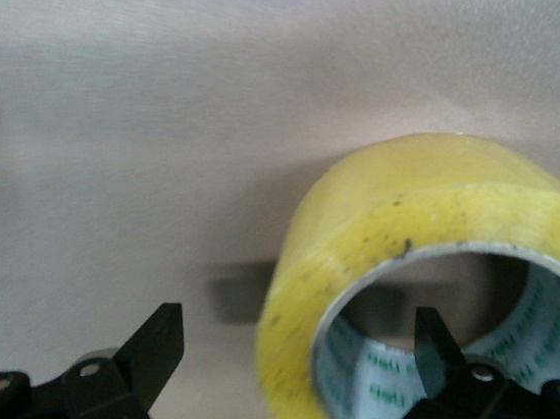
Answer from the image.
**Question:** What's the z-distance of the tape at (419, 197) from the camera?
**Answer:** 9.0 cm

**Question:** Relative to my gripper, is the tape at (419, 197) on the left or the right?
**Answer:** right

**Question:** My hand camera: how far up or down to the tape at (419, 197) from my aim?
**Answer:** up 6.4 cm

